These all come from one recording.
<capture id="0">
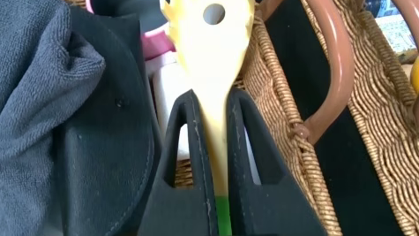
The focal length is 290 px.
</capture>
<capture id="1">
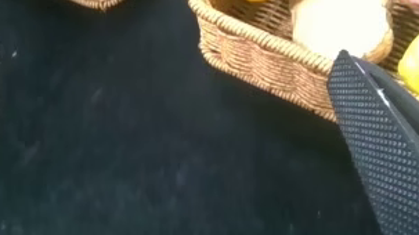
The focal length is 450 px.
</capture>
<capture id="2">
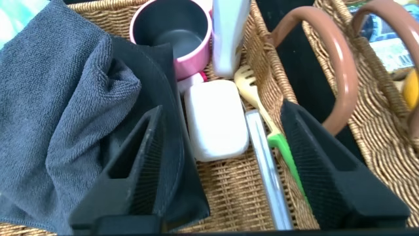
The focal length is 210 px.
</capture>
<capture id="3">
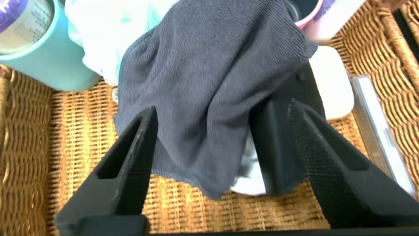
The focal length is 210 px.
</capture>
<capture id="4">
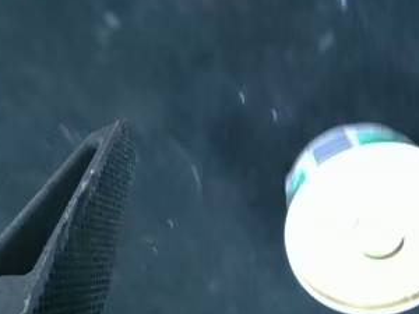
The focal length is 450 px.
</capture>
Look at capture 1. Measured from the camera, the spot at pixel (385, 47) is 29 centimetres away.
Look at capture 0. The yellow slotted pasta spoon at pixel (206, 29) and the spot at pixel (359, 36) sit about 20 centimetres from each other.
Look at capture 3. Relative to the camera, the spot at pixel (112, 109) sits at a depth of 27 centimetres.
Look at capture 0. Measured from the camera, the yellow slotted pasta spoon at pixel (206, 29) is 11 centimetres away.
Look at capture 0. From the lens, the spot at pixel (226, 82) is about 11 centimetres away.
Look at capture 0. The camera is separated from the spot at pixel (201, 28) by 11 centimetres.
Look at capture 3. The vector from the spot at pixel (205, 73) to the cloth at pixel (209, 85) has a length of 1 centimetre.
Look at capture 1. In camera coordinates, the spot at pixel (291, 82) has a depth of 31 centimetres.
